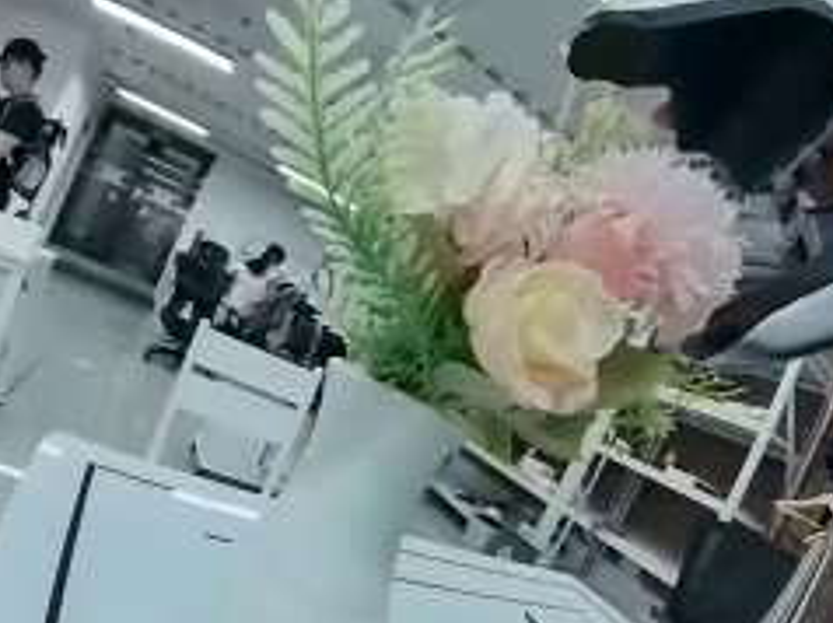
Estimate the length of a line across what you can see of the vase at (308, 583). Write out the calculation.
True span: about 5.9 cm
Opposite edges: (244, 563), (387, 609)
Span in pixels = sqrt((387 - 244)^2 + (609 - 563)^2) = 150 px
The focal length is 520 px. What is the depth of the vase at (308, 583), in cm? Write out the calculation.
Depth = focal length * true span / span in pixels = 520 * 5.9 / 150 = 20.5 cm
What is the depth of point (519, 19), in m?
2.463
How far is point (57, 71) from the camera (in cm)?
429.4
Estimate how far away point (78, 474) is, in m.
0.435
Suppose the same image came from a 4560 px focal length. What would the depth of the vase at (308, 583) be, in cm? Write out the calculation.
Depth = focal length * true span / span in pixels = 4560 * 5.9 / 150 = 179.4 cm
